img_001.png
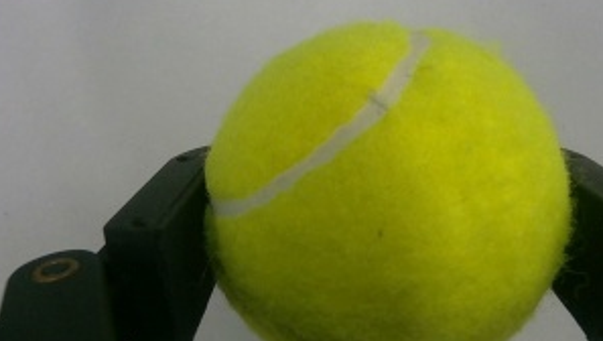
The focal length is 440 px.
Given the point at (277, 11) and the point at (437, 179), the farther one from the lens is the point at (277, 11).
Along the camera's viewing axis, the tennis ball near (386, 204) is 63 millimetres out.
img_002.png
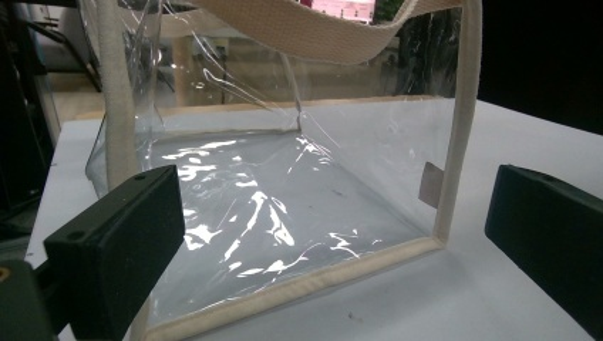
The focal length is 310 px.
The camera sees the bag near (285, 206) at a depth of 252 millimetres.
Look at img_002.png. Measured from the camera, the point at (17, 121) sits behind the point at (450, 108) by 1004 millimetres.
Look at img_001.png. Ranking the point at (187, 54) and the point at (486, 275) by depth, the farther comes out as the point at (187, 54).
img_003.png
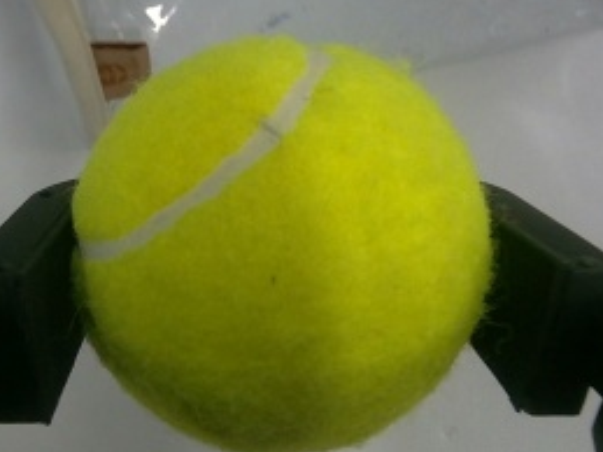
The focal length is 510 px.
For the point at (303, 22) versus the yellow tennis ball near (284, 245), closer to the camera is the yellow tennis ball near (284, 245).
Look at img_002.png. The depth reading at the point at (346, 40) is 133 millimetres.
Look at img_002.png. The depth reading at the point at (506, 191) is 70 millimetres.
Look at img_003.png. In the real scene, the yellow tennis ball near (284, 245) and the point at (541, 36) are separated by 213 millimetres, point to point.
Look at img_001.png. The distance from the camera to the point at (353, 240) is 65 millimetres.
